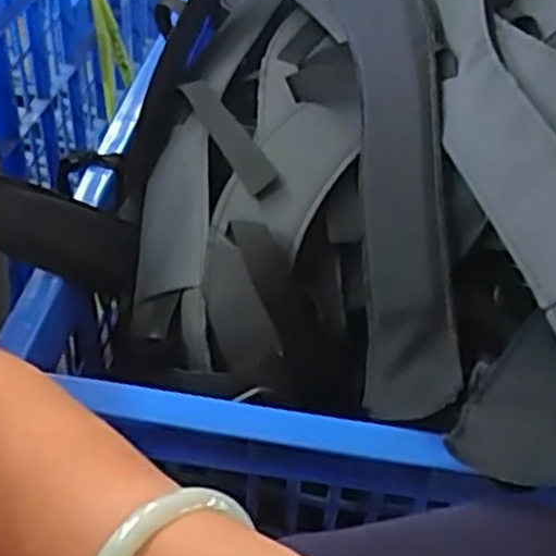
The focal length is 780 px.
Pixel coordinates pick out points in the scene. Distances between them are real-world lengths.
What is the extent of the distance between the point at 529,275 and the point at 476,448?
123 millimetres

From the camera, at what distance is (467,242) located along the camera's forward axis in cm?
54.6

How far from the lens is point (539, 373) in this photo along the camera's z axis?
17.80 inches

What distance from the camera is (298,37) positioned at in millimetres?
682

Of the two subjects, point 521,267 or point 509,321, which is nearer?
point 521,267

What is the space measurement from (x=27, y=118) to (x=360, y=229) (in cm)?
52.6

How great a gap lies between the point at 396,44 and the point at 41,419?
391 millimetres

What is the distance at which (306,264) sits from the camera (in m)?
0.575

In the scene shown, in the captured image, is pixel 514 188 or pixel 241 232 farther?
pixel 241 232

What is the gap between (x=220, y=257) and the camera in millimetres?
577

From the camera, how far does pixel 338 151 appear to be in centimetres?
58.4

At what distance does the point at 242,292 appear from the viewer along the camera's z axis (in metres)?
0.565

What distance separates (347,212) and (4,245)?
0.240 m

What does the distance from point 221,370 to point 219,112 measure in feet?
0.699

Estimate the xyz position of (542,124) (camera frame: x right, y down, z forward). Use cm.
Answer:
(17.8, -10.2, 50.1)

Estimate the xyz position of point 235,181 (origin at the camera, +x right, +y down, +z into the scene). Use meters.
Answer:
(-0.031, -0.074, 0.589)

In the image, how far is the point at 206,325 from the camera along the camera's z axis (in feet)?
1.882

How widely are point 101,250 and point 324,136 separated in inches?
7.57

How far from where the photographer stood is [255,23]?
773 mm

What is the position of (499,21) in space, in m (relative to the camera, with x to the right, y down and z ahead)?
(0.167, -0.192, 0.551)

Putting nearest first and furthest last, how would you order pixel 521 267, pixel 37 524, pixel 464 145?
pixel 37 524, pixel 521 267, pixel 464 145

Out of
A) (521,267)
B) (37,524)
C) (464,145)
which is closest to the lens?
(37,524)

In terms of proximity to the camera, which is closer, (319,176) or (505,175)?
(505,175)
